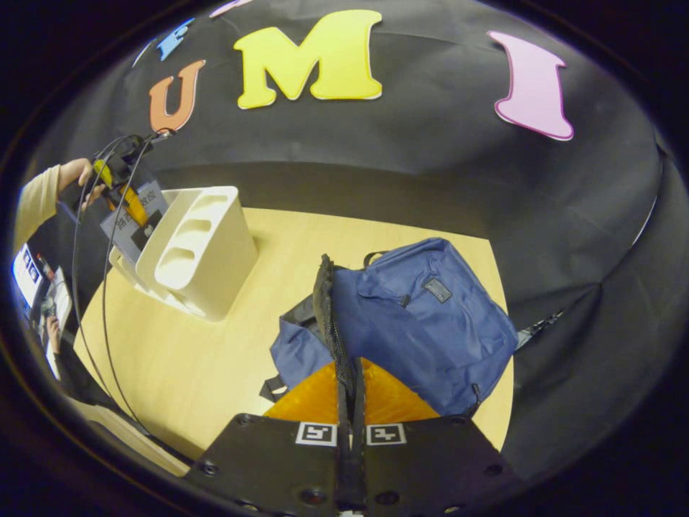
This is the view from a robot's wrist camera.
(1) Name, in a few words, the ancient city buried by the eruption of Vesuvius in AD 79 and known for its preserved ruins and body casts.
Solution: Pompeii, in Italy
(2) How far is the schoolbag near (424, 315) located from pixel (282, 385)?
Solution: 260 millimetres.
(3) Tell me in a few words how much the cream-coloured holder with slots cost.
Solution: Can't tell from the photo
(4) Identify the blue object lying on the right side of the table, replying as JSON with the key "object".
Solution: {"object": "backpack"}
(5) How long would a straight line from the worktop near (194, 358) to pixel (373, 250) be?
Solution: 462 millimetres.
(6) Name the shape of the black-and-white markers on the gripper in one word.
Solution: Square
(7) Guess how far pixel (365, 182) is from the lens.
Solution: 470 millimetres.
